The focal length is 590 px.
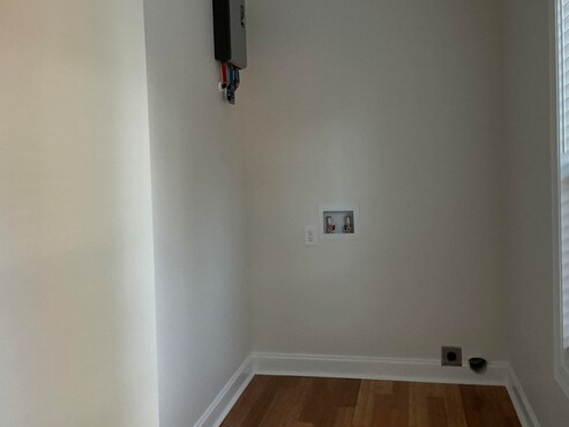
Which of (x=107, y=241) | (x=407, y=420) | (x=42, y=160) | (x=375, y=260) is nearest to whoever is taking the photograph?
(x=42, y=160)

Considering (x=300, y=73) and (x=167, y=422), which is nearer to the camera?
(x=167, y=422)

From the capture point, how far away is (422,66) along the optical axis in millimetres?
3019

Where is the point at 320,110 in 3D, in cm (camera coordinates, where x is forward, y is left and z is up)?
(314, -19, 55)

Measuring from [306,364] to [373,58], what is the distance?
1.68m

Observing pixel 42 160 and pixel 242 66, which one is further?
pixel 242 66

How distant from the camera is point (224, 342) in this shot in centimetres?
288

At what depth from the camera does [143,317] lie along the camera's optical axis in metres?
1.23

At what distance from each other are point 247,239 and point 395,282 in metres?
0.83

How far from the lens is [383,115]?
3078 millimetres

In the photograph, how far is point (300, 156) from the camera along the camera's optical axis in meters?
3.19

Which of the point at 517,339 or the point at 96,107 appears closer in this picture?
the point at 96,107

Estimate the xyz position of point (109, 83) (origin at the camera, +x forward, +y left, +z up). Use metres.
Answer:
(1.10, 0.33, 0.24)

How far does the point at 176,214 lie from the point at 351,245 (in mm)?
1195

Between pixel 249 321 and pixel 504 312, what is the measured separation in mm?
1339

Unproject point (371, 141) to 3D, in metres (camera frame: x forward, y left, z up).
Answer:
(3.11, -0.45, 0.38)

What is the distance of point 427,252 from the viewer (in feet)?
10.2

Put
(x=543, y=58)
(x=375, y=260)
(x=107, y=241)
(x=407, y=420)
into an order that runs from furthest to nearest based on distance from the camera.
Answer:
(x=375, y=260) → (x=407, y=420) → (x=543, y=58) → (x=107, y=241)

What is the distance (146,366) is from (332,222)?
6.71ft

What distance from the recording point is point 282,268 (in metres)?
3.27

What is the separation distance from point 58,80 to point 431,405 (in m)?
2.44

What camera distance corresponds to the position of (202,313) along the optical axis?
8.44ft

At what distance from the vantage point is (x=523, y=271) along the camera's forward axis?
102 inches
